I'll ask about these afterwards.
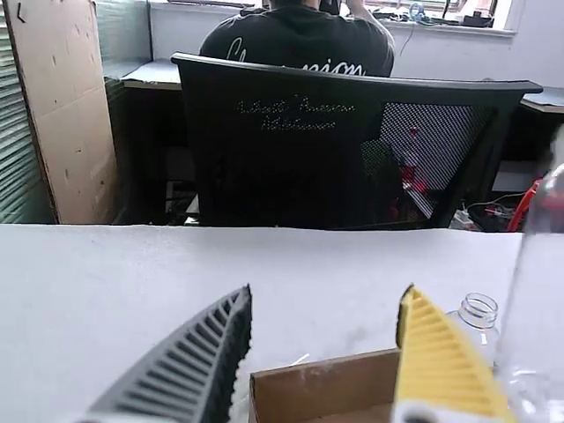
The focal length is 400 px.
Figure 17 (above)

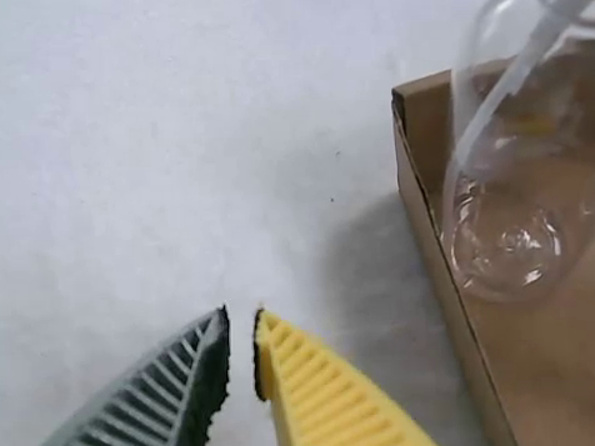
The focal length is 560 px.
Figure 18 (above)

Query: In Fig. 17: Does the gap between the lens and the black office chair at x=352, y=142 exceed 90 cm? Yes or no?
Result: No
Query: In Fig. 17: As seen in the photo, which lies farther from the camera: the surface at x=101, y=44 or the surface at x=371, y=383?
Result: The surface at x=101, y=44
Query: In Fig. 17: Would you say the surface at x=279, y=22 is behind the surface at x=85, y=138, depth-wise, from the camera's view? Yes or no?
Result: No
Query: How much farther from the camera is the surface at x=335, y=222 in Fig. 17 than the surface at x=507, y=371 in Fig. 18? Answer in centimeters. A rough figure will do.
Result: 52 cm
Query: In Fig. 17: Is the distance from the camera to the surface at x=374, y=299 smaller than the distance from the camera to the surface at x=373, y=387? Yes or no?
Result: No
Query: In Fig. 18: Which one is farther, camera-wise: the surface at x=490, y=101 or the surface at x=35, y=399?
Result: The surface at x=35, y=399
